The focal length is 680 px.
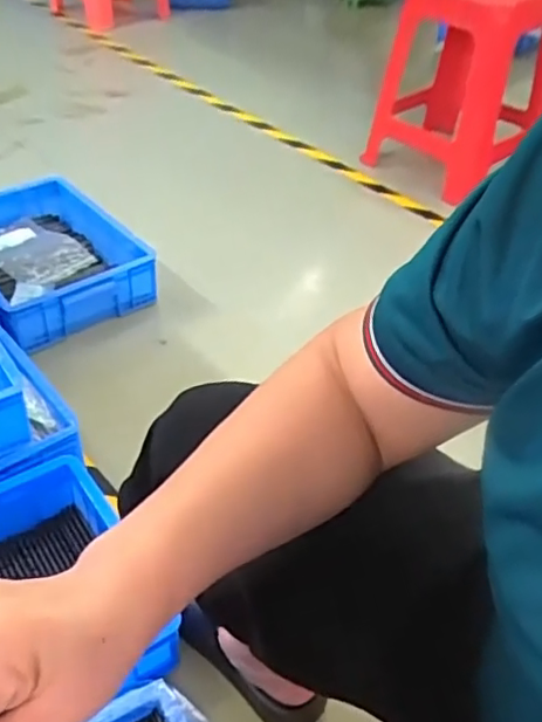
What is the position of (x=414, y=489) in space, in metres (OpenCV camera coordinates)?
(0.098, 0.088, 0.456)

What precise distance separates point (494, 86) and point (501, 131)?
10.7cm

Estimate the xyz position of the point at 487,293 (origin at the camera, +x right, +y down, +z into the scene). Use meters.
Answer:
(0.092, -0.028, 0.291)

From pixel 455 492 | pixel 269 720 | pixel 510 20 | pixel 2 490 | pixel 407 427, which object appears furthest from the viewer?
pixel 510 20

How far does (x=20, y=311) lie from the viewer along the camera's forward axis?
1.248 metres

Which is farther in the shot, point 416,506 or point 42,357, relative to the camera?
point 42,357

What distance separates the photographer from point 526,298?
0.271 metres

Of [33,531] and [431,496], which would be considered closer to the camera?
[431,496]

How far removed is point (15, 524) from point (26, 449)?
10.4cm

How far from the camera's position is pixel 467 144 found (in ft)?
5.356

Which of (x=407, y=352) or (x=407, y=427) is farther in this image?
(x=407, y=427)

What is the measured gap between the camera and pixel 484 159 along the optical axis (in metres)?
1.665

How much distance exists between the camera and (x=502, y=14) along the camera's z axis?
1.492 meters

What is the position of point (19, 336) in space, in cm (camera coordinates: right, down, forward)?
(-46.6, -4.3, 126.0)

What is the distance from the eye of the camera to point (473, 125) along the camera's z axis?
5.312 ft

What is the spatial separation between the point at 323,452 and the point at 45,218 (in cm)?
144.2

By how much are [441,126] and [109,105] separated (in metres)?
1.225

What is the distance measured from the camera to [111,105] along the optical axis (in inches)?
98.65

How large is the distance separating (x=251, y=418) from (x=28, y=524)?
26.03 inches

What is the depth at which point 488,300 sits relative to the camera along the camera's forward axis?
0.290 meters

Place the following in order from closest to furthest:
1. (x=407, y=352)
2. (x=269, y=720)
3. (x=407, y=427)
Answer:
(x=407, y=352) < (x=407, y=427) < (x=269, y=720)

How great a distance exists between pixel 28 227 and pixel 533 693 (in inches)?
61.16

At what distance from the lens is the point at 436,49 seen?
2478 mm
